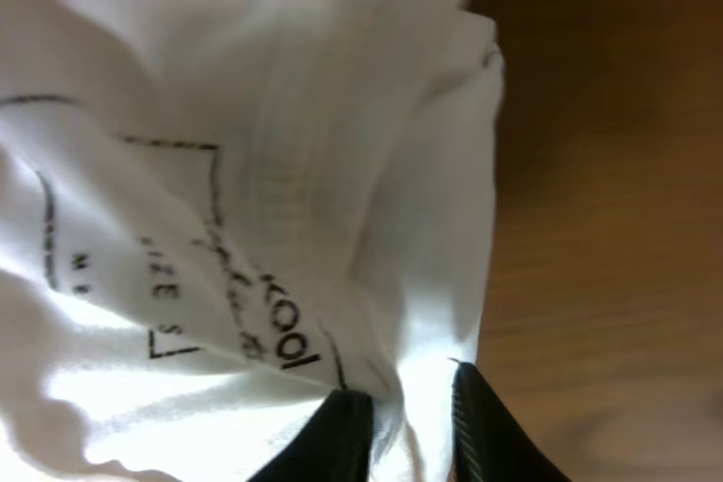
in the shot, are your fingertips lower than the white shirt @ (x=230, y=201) yes
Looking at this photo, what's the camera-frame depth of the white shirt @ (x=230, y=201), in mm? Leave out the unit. 104
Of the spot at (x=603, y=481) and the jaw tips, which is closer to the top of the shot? the jaw tips
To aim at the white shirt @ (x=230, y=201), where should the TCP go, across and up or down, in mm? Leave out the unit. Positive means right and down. -44, -36
